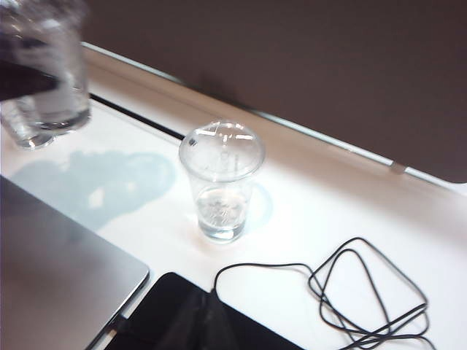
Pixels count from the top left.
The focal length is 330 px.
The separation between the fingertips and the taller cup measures 245mm.
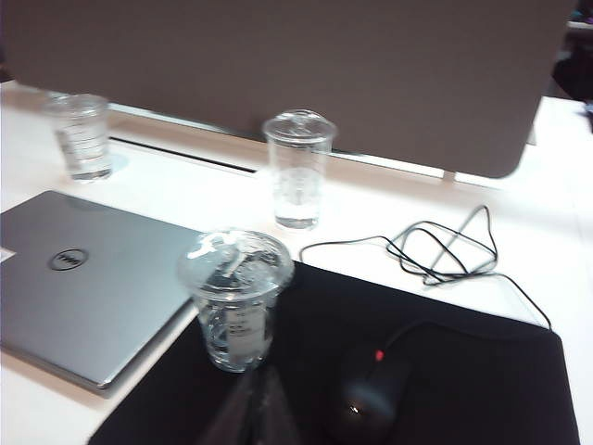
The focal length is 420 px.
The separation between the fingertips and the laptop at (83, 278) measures 434mm.
